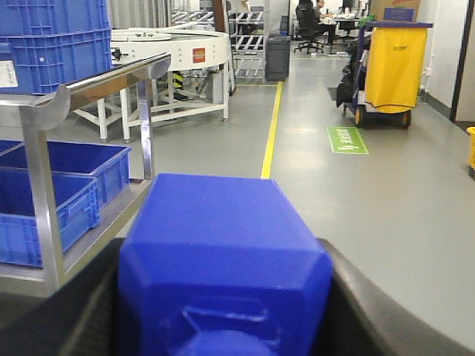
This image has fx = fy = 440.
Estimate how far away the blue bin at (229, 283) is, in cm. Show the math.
Physical size: about 4.3 cm
Edges: (118, 281), (329, 285)
Size in pixels = sqrt((329 - 118)^2 + (285 - 281)^2) = 211 px
Depth = focal length * physical size / size in pixels = 440 * 4.3 / 211 = 9.0 cm
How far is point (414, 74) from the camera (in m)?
3.68
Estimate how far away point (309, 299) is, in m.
0.09
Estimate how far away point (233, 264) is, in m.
0.09
